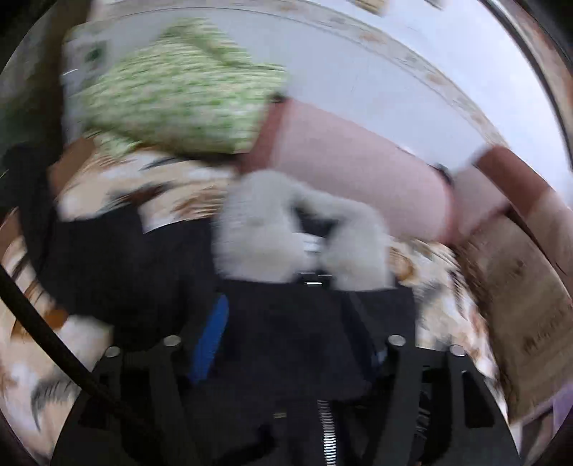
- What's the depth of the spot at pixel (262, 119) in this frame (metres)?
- 0.493 m.
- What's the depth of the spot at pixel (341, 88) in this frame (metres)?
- 0.604 m.
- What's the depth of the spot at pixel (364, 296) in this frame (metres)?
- 0.351 m.
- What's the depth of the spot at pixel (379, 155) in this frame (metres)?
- 0.561 m.
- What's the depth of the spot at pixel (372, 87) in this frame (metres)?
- 0.589 m.
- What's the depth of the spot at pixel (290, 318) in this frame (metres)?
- 0.275 m.
